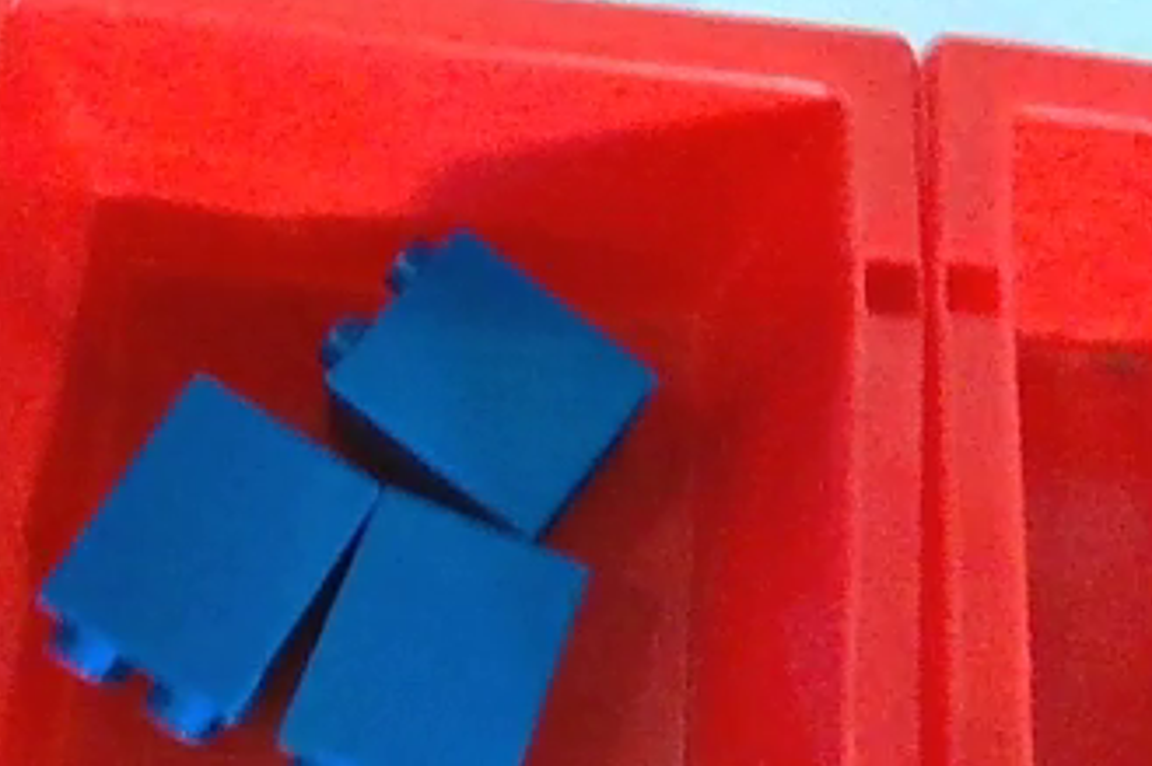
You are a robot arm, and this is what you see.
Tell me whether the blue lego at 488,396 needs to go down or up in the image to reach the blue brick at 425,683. Down.
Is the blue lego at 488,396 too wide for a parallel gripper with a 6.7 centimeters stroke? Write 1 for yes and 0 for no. 0
